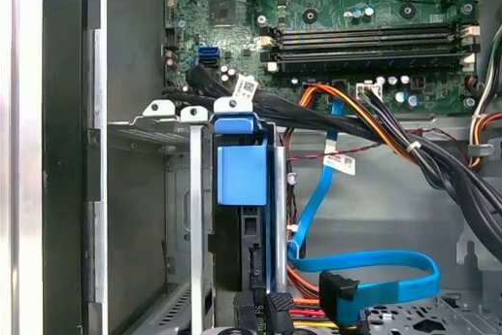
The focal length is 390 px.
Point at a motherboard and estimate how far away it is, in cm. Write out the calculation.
Pixel: (291, 6)
Edges: (166, 19), (476, 19)
Span in the image = 476 − 166 = 310 px
True span ≈ 24.4 cm
Distance from the camera = focal length × true span ÷ span in the image = 390 × 24.4 ÷ 310 = 30.7 cm
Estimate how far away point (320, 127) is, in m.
0.254
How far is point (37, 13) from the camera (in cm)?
36.3
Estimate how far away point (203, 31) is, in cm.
31.9
